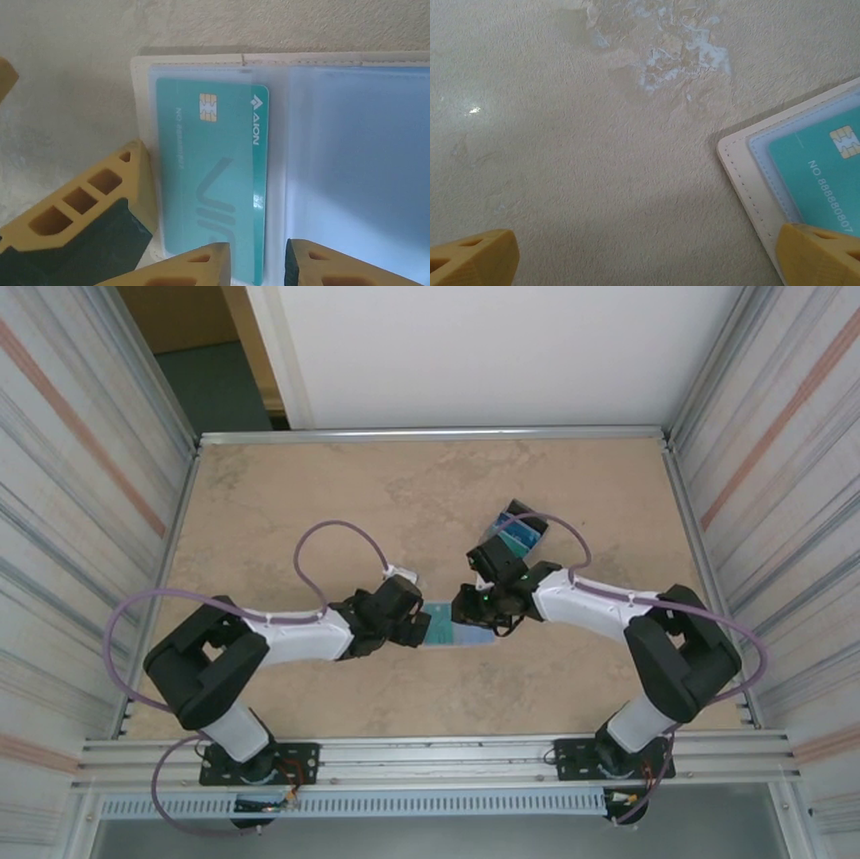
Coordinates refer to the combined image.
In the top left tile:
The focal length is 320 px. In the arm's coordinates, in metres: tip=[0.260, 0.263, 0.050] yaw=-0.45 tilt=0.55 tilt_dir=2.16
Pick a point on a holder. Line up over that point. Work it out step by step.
Holder: at (408, 182)
Going straight down, the gripper lands at: (304, 210)
Offset right in the picture ≈ 0.035 m
Offset up in the picture ≈ 0.017 m
Picture right, in the arm's axes = (cos(yaw), sin(yaw)) = (cos(-0.45), sin(-0.45)) = (0.900, -0.435)
Picture up, in the arm's axes = (-sin(yaw), cos(yaw)) = (0.435, 0.900)
Move = offset right × picture right + offset up × picture up = 0.035 × (0.900, -0.435) + 0.017 × (0.435, 0.900) = (0.039, 0.000) m
Target = tip + move = (0.260, 0.263) + (0.039, 0.000) = (0.299, 0.263) m
Distance to move = √(0.039² + 0.000²) = 0.039 m
Lined up already (within 0.02 m)? 0.039 ≥ 0.02, so no
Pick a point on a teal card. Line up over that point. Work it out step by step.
Teal card: at (216, 182)
Going straight down, the gripper lands at: (304, 210)
Offset right in the picture ≈ -0.041 m
Offset up in the picture ≈ 0.005 m
Picture right, in the arm's axes = (cos(yaw), sin(yaw)) = (cos(-0.45), sin(-0.45)) = (0.900, -0.435)
Picture up, in the arm's axes = (-sin(yaw), cos(yaw)) = (0.435, 0.900)
Move = offset right × picture right + offset up × picture up = -0.041 × (0.900, -0.435) + 0.005 × (0.435, 0.900) = (-0.035, 0.022) m
Target = tip + move = (0.260, 0.263) + (-0.035, 0.022) = (0.225, 0.285) m
Distance to move = √((-0.035)² + 0.022²) = 0.041 m
Lined up already (within 0.02 m)? 0.041 ≥ 0.02, so no
